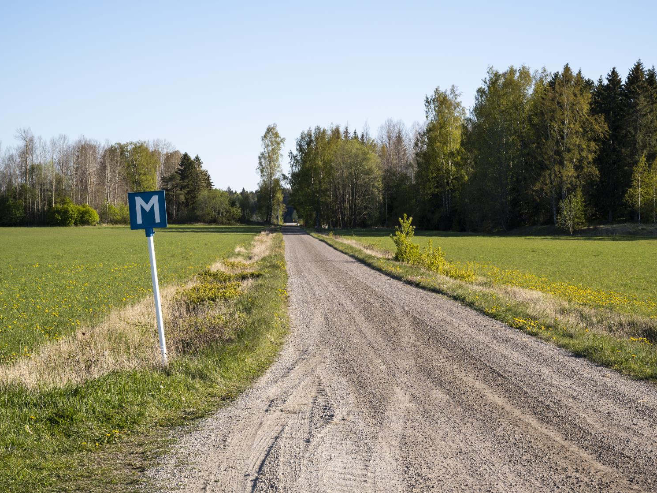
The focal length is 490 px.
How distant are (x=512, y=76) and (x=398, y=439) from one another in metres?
62.9

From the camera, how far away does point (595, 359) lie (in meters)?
8.07

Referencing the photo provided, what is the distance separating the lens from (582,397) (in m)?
6.30

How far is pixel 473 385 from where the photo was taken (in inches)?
271

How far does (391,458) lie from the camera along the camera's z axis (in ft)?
15.4

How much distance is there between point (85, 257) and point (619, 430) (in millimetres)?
34663

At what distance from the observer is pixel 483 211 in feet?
207

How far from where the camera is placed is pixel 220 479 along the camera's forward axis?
435cm

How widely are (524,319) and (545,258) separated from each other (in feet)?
74.2

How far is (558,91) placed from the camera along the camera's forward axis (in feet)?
177

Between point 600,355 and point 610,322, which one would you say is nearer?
point 600,355

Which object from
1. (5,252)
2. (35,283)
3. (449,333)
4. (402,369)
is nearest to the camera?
(402,369)

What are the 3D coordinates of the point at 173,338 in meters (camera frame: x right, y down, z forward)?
(-3.05, 1.82, 9.63)

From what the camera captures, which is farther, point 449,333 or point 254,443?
point 449,333

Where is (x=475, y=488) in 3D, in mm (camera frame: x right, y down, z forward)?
(1238, 2043, 4101)

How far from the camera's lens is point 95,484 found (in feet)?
14.1

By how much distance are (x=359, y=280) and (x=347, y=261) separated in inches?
354

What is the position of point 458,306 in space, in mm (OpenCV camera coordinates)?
(3629, 1675, 13530)

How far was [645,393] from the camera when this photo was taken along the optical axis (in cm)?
639

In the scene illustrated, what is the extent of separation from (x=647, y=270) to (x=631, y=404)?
70.9ft

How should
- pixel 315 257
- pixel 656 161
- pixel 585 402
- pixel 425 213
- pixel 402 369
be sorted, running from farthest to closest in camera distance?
pixel 425 213
pixel 656 161
pixel 315 257
pixel 402 369
pixel 585 402

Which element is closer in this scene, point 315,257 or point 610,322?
point 610,322

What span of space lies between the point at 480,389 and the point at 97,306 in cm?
1228
